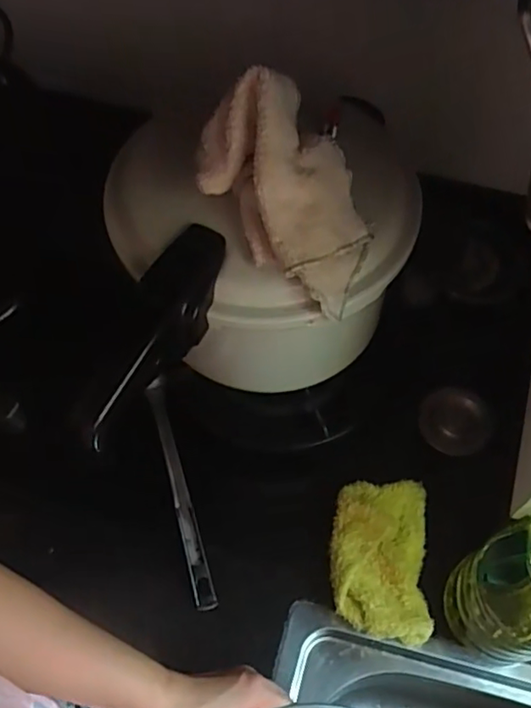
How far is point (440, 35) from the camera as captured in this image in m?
0.70

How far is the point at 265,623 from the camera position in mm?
615

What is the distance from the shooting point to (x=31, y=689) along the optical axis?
0.42 m

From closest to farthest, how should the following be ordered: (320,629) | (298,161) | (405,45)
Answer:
(298,161), (320,629), (405,45)

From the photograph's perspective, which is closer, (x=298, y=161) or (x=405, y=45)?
(x=298, y=161)

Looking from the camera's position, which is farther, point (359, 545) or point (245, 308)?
point (359, 545)

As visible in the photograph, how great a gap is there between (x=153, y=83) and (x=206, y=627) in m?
0.68

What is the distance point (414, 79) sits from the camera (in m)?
0.76

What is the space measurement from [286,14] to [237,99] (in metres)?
0.30

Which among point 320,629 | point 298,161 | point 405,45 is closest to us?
point 298,161

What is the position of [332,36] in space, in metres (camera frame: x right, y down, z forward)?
(0.076, -0.334, 0.711)

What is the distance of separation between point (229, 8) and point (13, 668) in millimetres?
657

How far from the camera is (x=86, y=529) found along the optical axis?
0.64m

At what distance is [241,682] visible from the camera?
46.1 centimetres

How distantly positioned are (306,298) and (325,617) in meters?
0.32

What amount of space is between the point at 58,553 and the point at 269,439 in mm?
257

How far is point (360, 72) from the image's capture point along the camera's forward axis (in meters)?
0.75

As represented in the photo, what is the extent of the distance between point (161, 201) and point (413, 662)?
1.600 feet

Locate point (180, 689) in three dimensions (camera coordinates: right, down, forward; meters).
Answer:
(-0.065, 0.261, 0.446)

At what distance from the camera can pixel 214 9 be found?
71.1 centimetres

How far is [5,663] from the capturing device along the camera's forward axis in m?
0.40

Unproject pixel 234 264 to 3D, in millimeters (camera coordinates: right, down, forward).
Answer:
(-22, -65, 491)
